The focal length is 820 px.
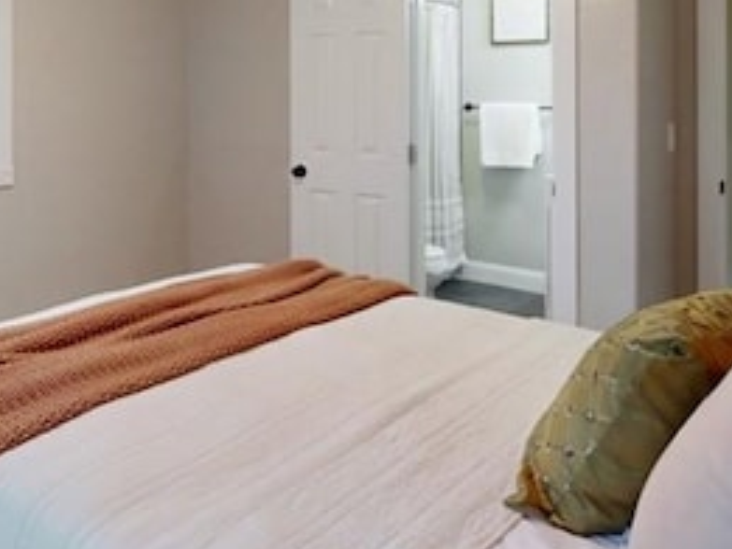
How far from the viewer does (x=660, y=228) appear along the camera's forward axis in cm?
373

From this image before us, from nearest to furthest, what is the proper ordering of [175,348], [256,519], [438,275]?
[256,519] < [175,348] < [438,275]

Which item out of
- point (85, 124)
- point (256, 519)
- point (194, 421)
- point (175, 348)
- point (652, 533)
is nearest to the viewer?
point (652, 533)

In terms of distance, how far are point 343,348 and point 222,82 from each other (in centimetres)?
289

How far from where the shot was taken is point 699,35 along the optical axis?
382 centimetres

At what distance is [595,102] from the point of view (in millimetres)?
3459

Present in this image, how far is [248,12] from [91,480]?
3.55 meters

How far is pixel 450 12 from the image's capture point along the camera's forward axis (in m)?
5.57

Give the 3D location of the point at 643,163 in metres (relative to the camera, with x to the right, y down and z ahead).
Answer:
(1.05, -0.45, 3.49)

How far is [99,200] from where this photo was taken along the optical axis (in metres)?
4.11

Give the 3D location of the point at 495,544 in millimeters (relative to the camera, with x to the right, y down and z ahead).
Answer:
(153, 350, 1181)

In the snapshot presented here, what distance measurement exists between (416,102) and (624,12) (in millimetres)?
977

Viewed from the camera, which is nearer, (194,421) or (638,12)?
(194,421)

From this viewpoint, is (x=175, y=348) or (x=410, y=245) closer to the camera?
(x=175, y=348)

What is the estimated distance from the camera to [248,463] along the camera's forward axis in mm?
1324

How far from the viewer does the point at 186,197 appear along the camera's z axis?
15.3ft

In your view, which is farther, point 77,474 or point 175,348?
point 175,348

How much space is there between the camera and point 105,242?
13.7ft

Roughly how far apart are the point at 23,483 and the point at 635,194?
9.17 ft

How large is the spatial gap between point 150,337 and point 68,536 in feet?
2.53

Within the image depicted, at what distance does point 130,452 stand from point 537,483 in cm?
61

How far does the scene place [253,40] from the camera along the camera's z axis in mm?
4297

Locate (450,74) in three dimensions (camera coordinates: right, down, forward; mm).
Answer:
(529, -1373, 5681)
